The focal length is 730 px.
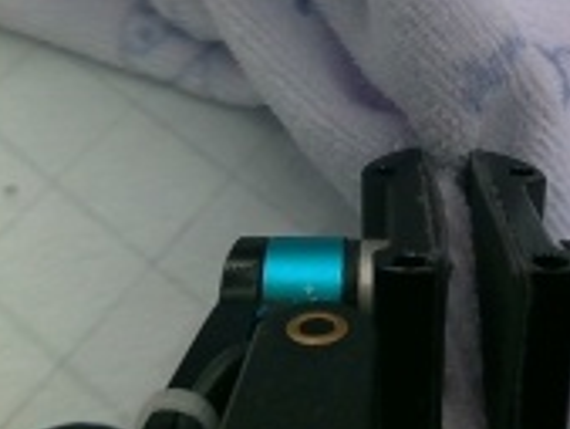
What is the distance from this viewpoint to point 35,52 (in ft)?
0.462

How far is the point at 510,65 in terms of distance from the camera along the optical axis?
0.093 meters

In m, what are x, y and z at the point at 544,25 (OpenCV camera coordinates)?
(0.043, -0.032, 0.117)

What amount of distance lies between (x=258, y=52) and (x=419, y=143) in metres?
0.025

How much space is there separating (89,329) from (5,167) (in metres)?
0.034

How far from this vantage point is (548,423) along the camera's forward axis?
0.078m

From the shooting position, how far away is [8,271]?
0.123 m

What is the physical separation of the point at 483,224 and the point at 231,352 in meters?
0.034

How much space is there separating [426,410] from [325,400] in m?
0.023

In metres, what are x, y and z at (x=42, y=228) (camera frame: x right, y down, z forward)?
(-0.039, 0.002, 0.126)

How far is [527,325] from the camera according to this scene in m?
0.075

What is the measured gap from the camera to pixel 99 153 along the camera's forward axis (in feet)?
0.429

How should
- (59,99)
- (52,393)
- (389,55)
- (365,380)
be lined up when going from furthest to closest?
(59,99), (52,393), (389,55), (365,380)

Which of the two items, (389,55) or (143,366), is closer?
(389,55)

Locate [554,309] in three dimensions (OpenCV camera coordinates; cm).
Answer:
(2.8, 1.0, 7.5)

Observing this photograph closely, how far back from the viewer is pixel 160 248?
0.122 metres

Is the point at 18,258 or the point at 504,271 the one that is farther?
the point at 18,258

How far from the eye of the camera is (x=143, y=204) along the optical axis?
0.413 ft

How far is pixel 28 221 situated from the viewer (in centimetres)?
12.7

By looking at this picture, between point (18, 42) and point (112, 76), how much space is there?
0.80 inches

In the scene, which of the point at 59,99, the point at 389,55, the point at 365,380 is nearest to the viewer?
the point at 365,380
